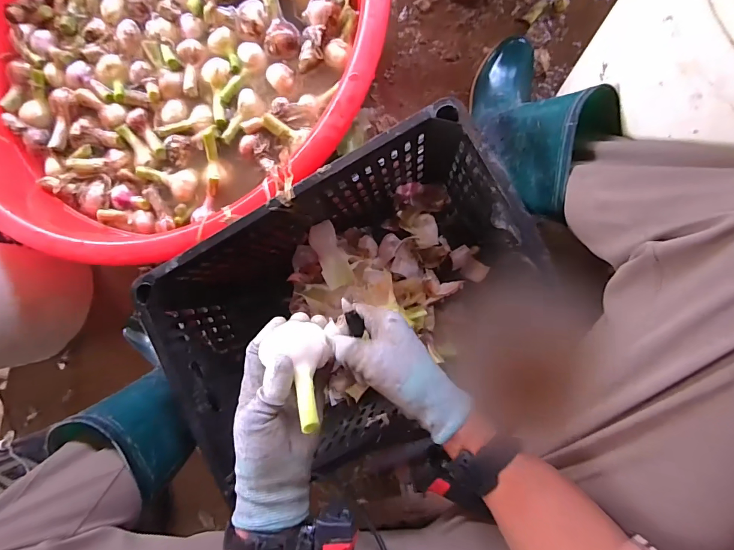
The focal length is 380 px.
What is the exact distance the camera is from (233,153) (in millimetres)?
551

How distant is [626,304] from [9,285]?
0.745 metres

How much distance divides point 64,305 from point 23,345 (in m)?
0.082

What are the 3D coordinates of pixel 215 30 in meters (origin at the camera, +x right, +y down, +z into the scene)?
(-0.221, -0.357, 0.558)

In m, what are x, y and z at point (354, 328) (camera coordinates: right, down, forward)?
(-0.011, 0.048, 0.344)

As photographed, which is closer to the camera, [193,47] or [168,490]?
[193,47]

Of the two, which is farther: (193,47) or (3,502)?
(193,47)

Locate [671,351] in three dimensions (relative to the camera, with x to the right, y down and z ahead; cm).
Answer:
(22.4, 5.6, 28.1)

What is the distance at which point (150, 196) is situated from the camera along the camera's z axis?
55.8 cm

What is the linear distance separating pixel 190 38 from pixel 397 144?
38.2 centimetres

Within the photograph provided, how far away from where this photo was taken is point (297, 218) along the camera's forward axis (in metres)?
0.486

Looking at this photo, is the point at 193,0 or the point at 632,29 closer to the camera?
the point at 632,29

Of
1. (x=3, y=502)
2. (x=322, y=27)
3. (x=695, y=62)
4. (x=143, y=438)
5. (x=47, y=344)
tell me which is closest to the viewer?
(x=695, y=62)

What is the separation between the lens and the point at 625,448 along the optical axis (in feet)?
0.962

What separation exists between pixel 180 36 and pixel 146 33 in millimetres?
55

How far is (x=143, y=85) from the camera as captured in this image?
0.567m

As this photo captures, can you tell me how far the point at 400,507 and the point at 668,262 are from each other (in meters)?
0.377

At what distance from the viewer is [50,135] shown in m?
0.579

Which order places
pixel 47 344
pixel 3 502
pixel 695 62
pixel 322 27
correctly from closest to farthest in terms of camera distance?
pixel 695 62 → pixel 3 502 → pixel 322 27 → pixel 47 344

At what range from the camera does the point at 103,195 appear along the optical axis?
1.868ft

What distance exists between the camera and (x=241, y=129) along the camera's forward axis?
555 mm

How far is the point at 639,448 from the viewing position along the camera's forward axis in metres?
0.289

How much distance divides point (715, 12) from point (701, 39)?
0.062ft
